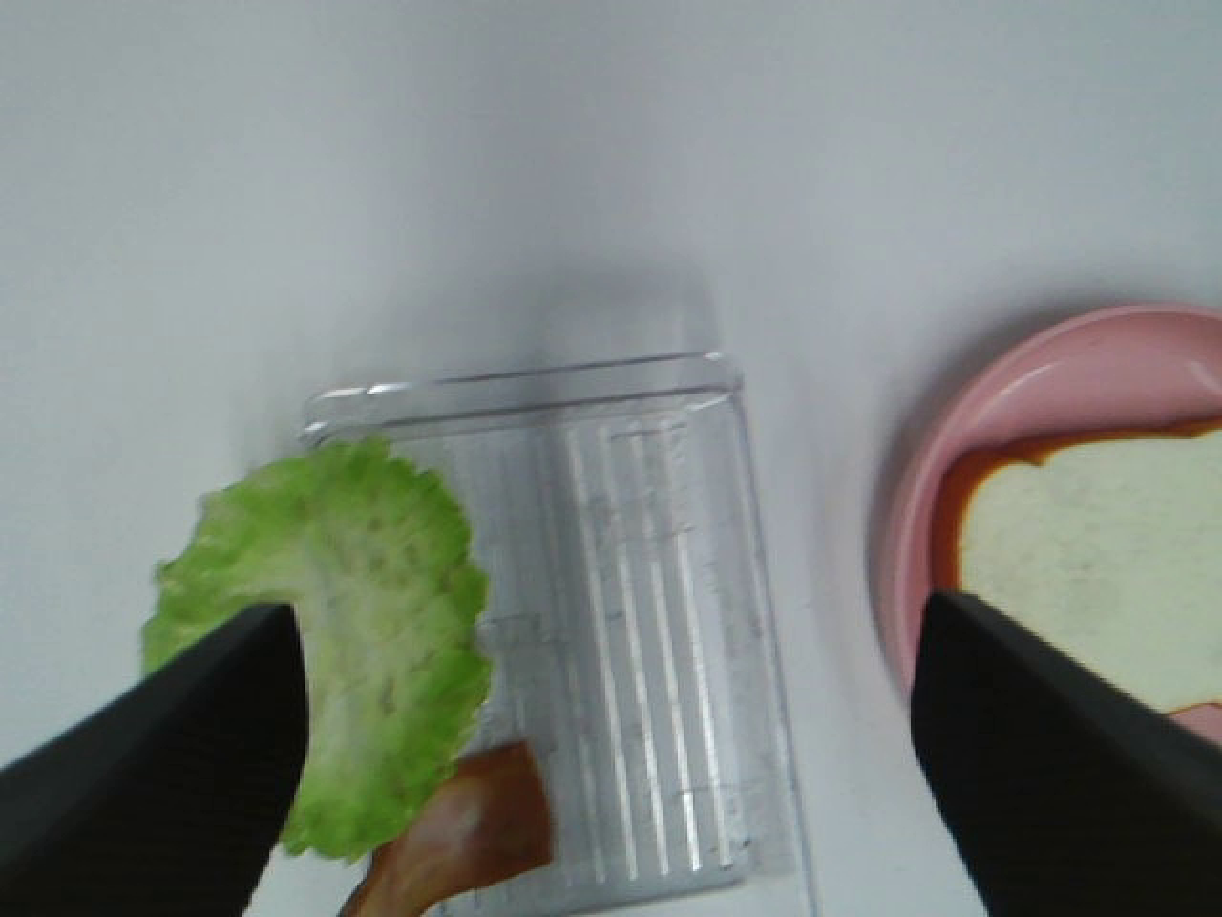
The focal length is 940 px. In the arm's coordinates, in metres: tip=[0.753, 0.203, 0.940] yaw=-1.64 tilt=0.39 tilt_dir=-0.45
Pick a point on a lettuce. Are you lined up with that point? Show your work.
Lettuce: pixel (354, 535)
Where the gripper would land: (503, 502)
Offset right in the image ≈ -0.046 m
Offset up in the image ≈ -0.005 m
Image right, in the arm's axes = (cos(yaw), sin(yaw)) = (cos(-1.64), sin(-1.64)) = (-0.069, -0.998)
Image up, in the arm's axes = (-sin(yaw), cos(yaw)) = (0.998, -0.069)
Move = offset right · image right + offset up · image up = -0.046 · (-0.069, -0.998) + (-0.005) · (0.998, -0.069) = (-0.002, 0.046) m
New position = tip + move = (0.753, 0.203) + (-0.002, 0.046) = (0.751, 0.249) m
Length of the move = √((-0.002)² + 0.046²) = 0.046 m
Lined up (within 0.02 m)? 0.046 ≥ 0.02, so no
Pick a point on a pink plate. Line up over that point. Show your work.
Pink plate: pixel (1114, 367)
Where the gripper would land: (503, 502)
Offset right in the image ≈ 0.224 m
Offset up in the image ≈ 0.053 m
Image right, in the arm's axes = (cos(yaw), sin(yaw)) = (cos(-1.64), sin(-1.64)) = (-0.069, -0.998)
Image up, in the arm's axes = (-sin(yaw), cos(yaw)) = (0.998, -0.069)
Move = offset right · image right + offset up · image up = 0.224 · (-0.069, -0.998) + 0.053 · (0.998, -0.069) = (0.037, -0.227) m
New position = tip + move = (0.753, 0.203) + (0.037, -0.227) = (0.790, -0.024) m
Length of the move = √(0.037² + (-0.227)²) = 0.230 m
Already lined up (within 0.02 m)? 0.230 ≥ 0.02, so no
